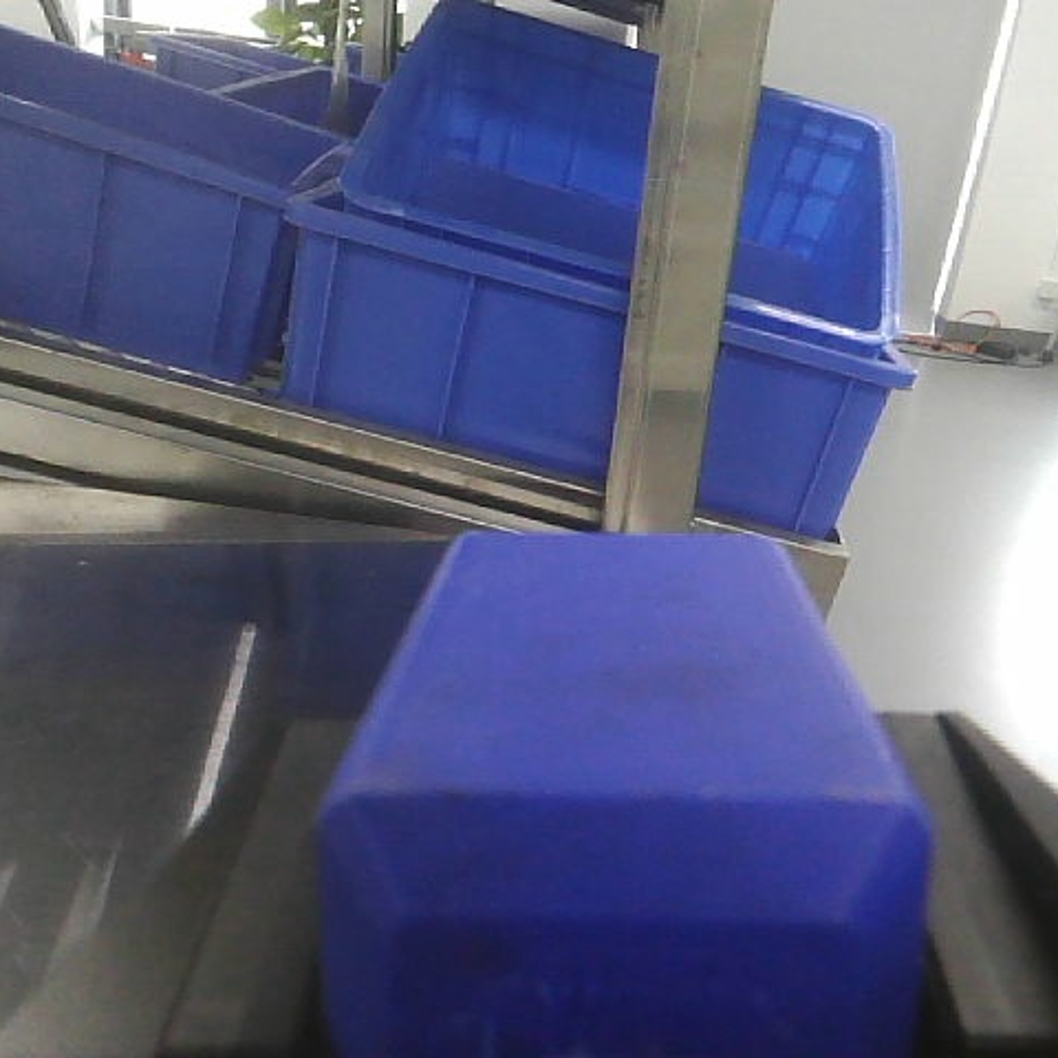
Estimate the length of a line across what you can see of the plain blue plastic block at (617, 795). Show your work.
True size: about 3.8 cm
Edges: (329, 795), (915, 795)
Apparent size = 915 - 329 = 586 px
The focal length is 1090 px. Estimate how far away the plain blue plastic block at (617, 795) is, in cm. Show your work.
Depth = focal length * true size / apparent size = 1090 * 3.8 / 586 = 7.1 cm
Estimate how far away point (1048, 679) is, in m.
2.168
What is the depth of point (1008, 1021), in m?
0.073
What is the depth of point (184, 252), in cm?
85.2
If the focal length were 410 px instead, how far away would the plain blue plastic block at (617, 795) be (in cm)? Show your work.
Depth = focal length * true size / apparent size = 410 * 3.8 / 586 = 2.7 cm
